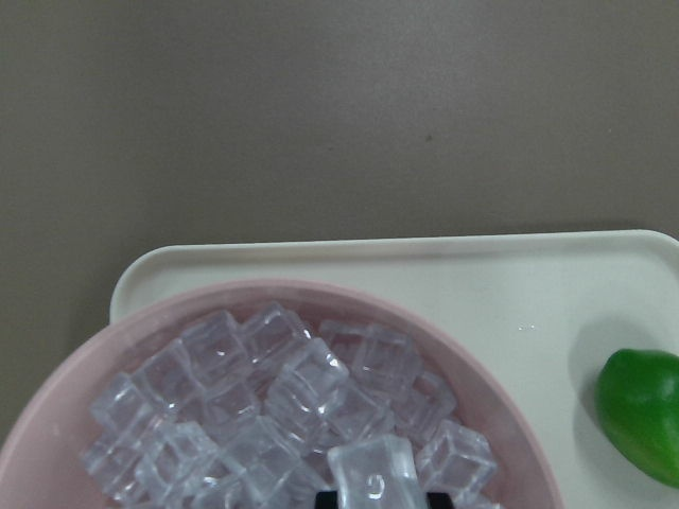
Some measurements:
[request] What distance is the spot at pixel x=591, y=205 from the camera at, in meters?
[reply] 0.267
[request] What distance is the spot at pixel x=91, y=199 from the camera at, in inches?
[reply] 10.7
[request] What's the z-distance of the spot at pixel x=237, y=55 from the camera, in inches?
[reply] 10.9
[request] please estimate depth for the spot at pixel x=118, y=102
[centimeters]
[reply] 27.6
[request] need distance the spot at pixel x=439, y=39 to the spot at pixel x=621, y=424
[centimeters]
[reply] 21.8
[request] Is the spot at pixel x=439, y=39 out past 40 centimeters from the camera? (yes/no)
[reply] no
